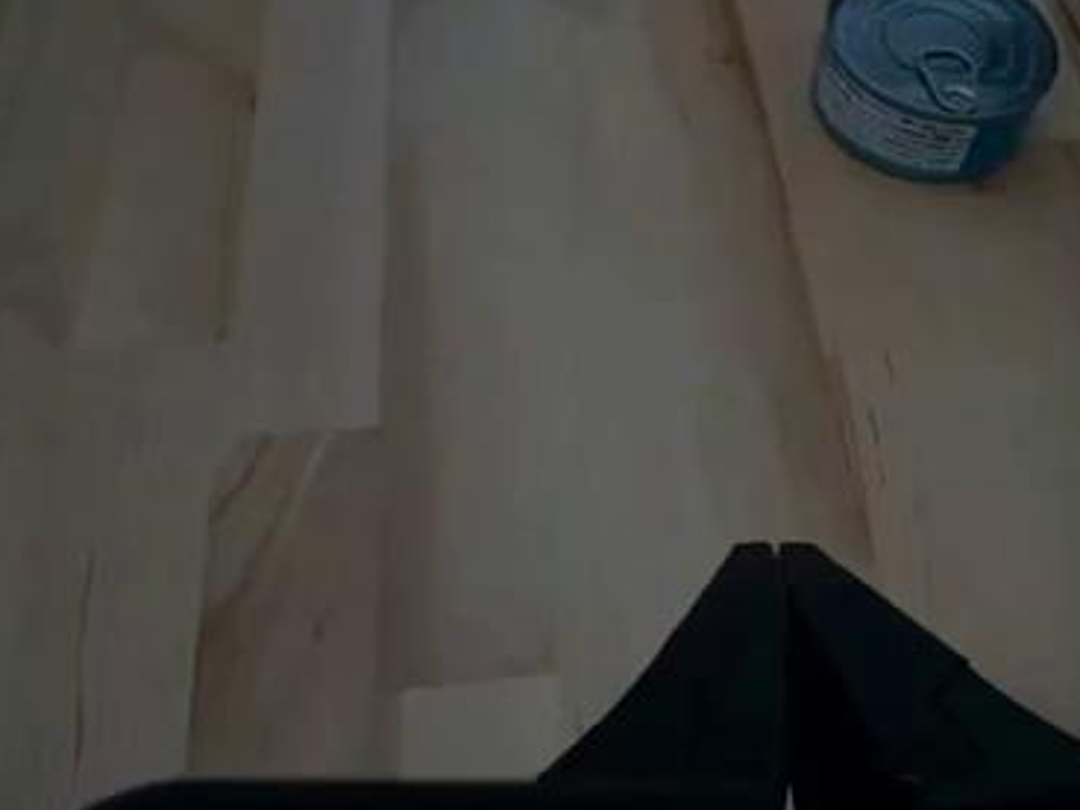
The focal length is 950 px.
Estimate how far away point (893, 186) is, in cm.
35.0
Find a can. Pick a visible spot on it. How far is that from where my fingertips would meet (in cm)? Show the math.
Where the fingertips would meet: at (774, 576), depth ~ 10.9 cm
Can: at (943, 57), depth ~ 34.3 cm
Forward = object depth - fingertip depth = 34.3 - 10.9 = 23.4 cm
Right of the fingertips ~ 8.4 cm
Down from the fingertips ~ -14.8 cm
Straight-line distance = sqrt(forward**2 + right**2 + down**2) = sqrt(23.4**2 + 8.4**2 + (-14.8)**2) = 28.9 cm
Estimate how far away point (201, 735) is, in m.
0.24
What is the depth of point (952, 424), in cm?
30.0
